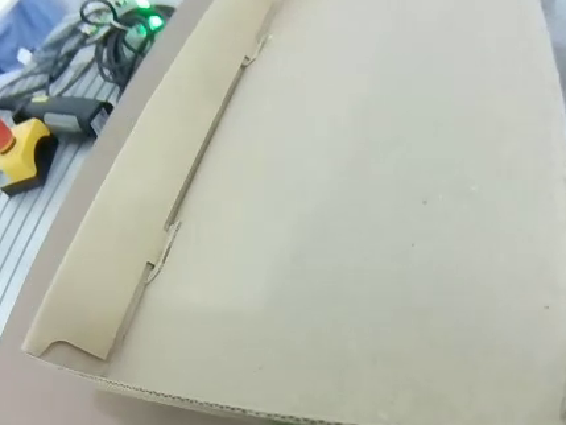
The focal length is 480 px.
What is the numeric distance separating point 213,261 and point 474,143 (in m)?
0.116

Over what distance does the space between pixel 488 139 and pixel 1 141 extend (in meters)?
0.598

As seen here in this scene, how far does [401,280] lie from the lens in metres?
0.124

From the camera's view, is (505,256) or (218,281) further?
(218,281)

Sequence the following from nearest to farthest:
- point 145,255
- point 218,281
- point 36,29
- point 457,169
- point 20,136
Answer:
point 457,169
point 218,281
point 145,255
point 20,136
point 36,29

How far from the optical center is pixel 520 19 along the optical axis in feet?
0.455

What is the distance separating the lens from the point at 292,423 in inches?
4.48

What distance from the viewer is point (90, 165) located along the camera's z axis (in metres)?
0.364

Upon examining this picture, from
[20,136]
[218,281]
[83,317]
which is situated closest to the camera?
[218,281]

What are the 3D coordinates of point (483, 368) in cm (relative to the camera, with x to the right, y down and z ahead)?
(4.4, 3.3, 9.3)

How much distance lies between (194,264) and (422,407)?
0.131m

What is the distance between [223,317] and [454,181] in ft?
0.308

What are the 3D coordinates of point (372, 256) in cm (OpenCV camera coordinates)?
(2.6, 1.3, 13.7)

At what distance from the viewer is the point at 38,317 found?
196mm

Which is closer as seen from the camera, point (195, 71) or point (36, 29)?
point (195, 71)

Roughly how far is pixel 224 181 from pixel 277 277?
8.7 centimetres

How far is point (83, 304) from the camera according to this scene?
0.208 metres

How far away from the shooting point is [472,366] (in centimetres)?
9.5

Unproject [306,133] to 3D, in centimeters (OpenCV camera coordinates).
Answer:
(1.0, -3.4, 20.4)

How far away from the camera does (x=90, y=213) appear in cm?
22.3

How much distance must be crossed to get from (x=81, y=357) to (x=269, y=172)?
124mm

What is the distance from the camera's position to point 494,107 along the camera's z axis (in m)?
0.132
